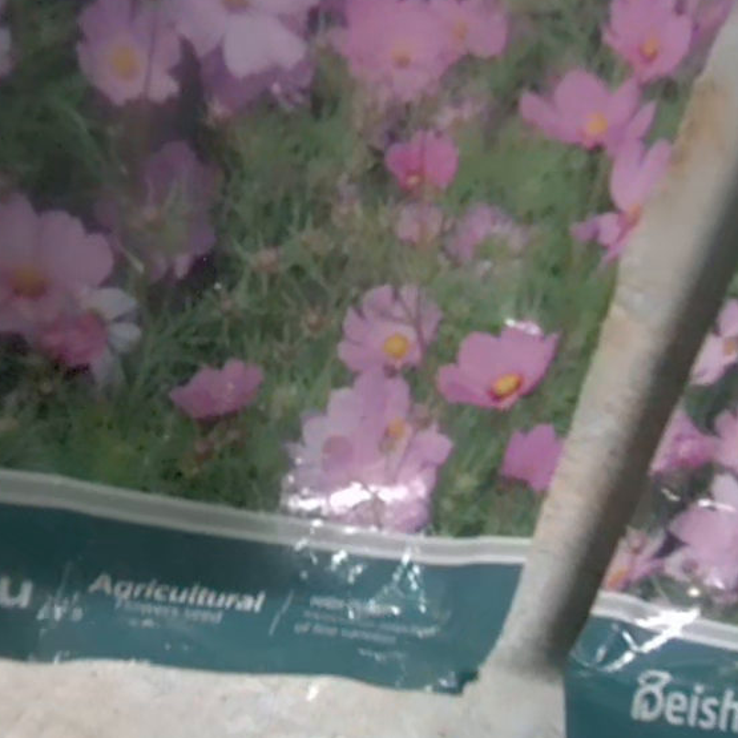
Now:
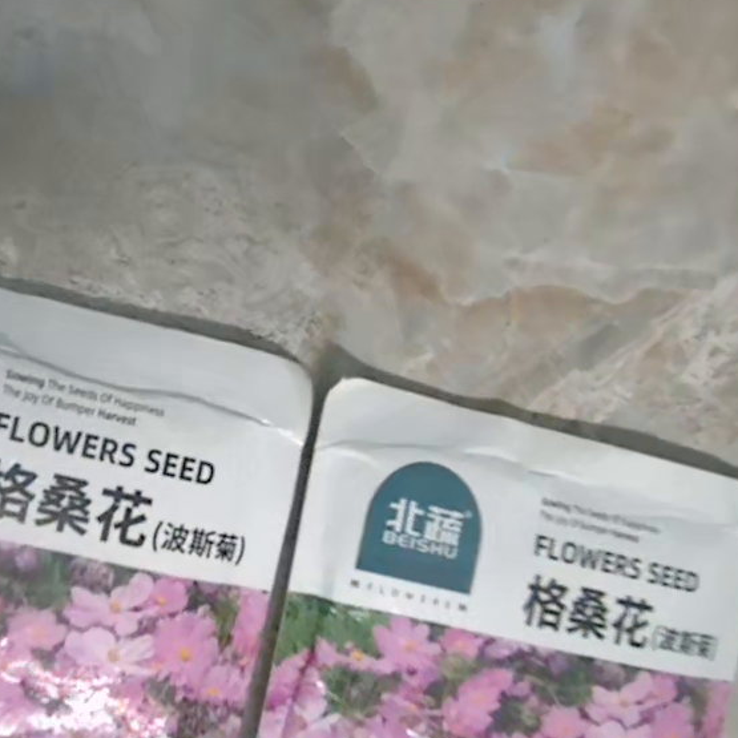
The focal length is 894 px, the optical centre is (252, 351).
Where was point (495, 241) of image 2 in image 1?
out of view
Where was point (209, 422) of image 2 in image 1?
out of view
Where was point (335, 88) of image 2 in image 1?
out of view
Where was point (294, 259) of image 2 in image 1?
out of view
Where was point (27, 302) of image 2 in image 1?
out of view
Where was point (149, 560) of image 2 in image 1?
out of view
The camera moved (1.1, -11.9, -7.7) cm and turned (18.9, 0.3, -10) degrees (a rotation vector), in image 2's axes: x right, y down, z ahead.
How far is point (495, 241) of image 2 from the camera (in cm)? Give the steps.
Same point in image 1: out of view, so can't triangulate
Depth: about 19.3 cm
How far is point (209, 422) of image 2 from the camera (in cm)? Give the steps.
Same point in image 1: out of view, so can't triangulate
Depth: about 17.9 cm
